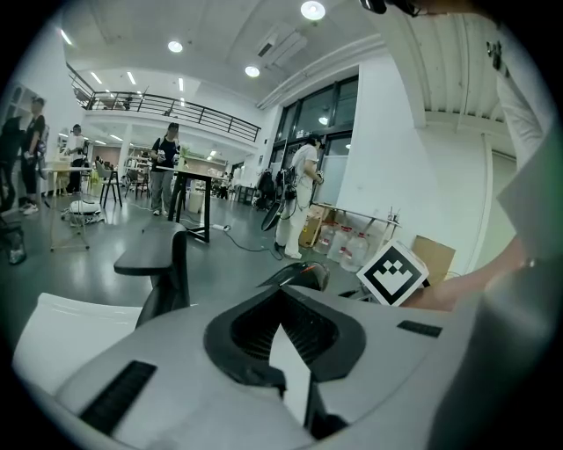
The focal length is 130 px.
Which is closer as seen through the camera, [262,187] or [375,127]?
[375,127]

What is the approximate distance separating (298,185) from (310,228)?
2.776 feet

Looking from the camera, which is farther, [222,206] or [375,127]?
[222,206]

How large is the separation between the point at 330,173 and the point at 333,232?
5.903 feet

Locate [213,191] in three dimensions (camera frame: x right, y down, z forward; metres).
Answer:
(-3.187, -1.461, 5.995)

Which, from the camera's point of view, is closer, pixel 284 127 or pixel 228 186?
pixel 284 127

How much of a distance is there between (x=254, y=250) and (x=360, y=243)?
4.419 feet

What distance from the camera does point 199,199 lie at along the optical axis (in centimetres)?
251.7

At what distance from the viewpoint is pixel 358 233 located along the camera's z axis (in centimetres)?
161.0

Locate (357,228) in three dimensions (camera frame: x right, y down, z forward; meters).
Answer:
(1.210, 0.123, 1.844)

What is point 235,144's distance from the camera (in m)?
5.20

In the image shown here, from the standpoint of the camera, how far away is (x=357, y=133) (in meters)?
2.06

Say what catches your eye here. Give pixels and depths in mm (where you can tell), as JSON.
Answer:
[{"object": "railed mezzanine", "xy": [167, 106]}, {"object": "polished grey floor", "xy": [219, 264], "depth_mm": 1108}]

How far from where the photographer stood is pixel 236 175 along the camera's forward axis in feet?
20.15

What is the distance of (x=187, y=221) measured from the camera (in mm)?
1892

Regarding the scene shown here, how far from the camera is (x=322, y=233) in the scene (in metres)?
2.02

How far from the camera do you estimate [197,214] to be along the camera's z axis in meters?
2.36

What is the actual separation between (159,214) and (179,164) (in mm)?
1435
